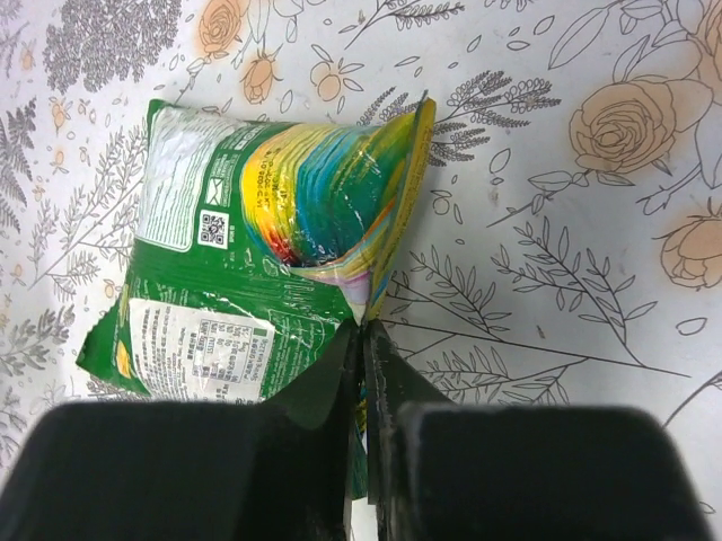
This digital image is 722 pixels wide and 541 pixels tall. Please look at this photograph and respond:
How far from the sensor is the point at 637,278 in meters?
0.12

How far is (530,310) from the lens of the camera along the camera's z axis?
136 mm

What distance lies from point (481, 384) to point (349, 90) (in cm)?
11.8

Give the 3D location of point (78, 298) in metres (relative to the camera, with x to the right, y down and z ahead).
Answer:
(-0.171, 0.013, 0.261)

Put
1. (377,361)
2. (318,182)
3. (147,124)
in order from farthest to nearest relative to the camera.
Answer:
(147,124) → (318,182) → (377,361)

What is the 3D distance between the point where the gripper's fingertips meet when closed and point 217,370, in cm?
5.6

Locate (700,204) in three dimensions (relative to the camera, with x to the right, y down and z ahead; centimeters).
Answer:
(8.8, -1.9, 11.5)

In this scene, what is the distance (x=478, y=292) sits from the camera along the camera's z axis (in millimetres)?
144

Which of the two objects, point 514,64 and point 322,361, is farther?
point 514,64

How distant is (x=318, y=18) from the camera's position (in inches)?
6.88

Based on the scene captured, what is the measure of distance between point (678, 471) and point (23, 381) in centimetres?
37.2

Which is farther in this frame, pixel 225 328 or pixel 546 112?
pixel 225 328

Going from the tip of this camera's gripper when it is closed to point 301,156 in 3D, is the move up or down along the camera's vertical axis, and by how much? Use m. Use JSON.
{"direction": "up", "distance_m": 0.055}

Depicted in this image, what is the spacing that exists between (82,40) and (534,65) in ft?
0.86

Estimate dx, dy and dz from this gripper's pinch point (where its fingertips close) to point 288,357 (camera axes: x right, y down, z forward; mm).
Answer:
(-26, 10, 2)

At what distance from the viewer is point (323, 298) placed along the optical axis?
14.3 centimetres

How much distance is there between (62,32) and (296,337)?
26.5 cm

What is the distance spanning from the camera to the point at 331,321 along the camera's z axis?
0.14 meters

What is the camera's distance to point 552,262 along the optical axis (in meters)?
0.13

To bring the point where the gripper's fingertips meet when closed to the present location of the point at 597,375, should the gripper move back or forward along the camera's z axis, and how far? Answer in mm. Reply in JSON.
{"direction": "back", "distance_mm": 22}

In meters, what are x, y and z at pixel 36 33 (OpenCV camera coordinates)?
(-0.213, -0.157, 0.284)

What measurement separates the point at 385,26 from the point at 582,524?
170 mm

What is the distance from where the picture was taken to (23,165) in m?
0.29

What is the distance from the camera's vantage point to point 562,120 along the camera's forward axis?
13.1 centimetres

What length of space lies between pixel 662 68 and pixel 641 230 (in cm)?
4.4

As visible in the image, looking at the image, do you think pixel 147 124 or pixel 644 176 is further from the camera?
pixel 147 124

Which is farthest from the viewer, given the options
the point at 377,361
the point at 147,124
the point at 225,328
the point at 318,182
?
the point at 147,124
